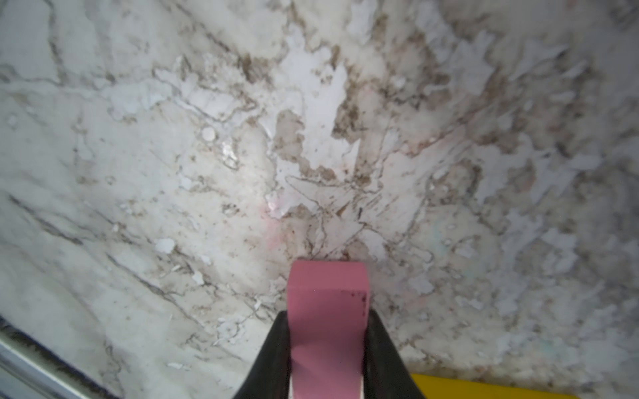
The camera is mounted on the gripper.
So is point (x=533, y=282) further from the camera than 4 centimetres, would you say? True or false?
true
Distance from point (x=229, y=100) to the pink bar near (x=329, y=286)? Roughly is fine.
about 7 centimetres
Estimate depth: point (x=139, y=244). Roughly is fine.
about 9 centimetres
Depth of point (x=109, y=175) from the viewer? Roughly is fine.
about 8 centimetres
